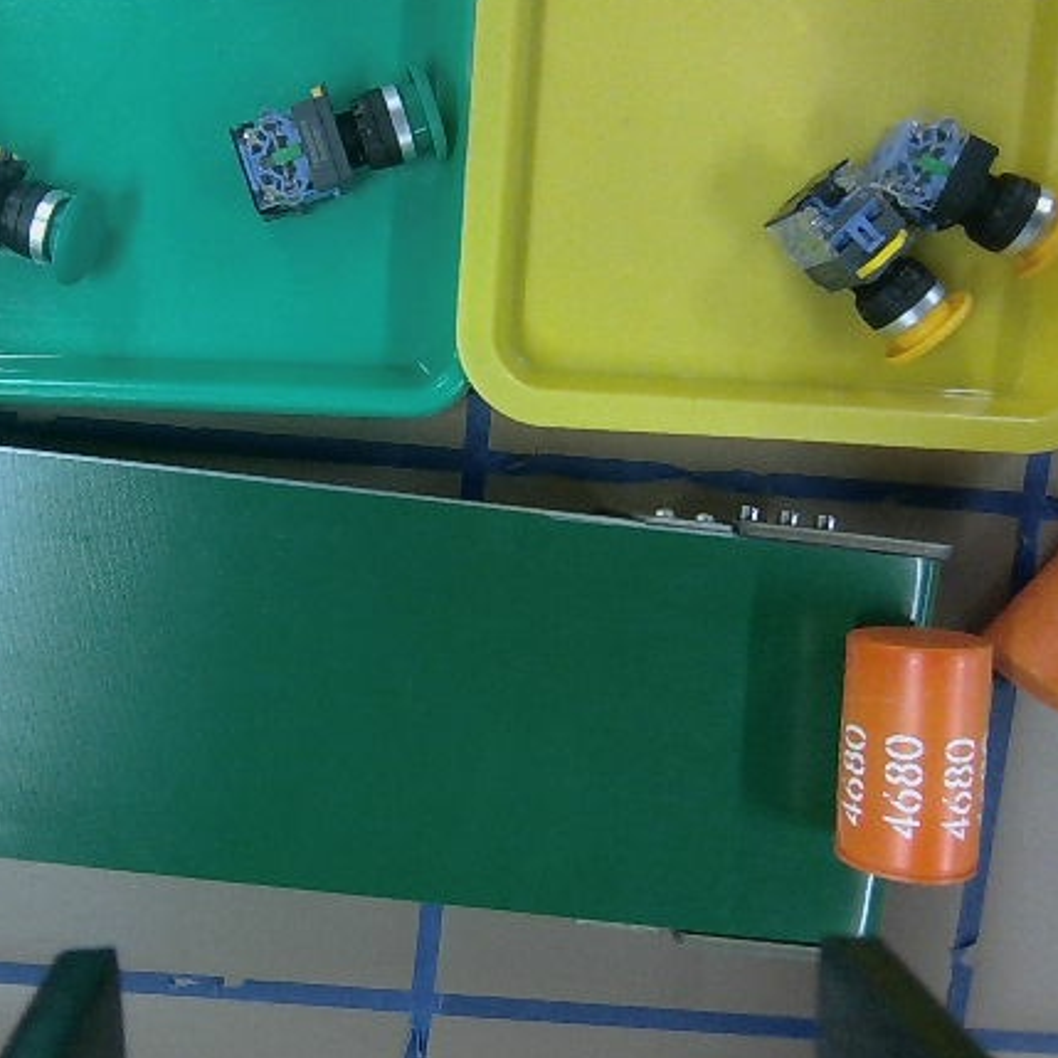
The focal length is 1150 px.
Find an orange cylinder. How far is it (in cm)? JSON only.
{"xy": [918, 684], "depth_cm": 38.8}
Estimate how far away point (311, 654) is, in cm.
41.2
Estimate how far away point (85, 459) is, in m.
0.403
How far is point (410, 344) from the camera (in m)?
0.468
